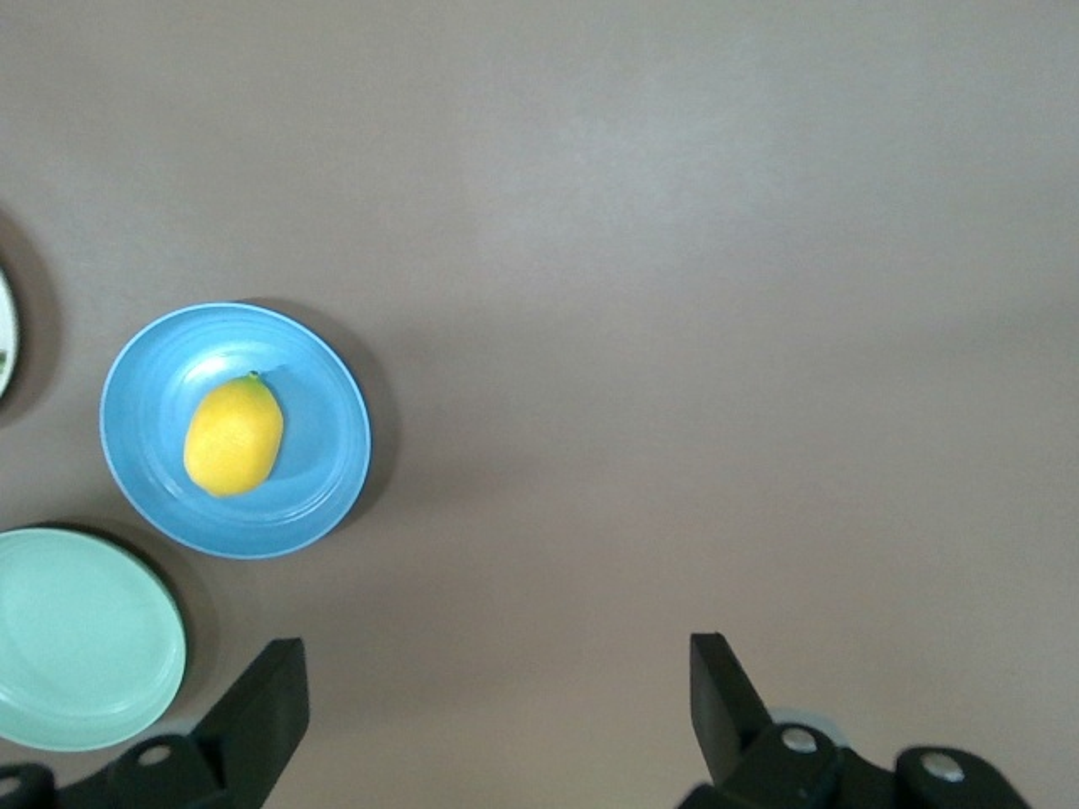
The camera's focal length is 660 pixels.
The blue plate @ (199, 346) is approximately 200 millimetres in width.
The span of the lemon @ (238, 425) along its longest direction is 93 millimetres.
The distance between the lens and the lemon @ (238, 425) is 464 millimetres.
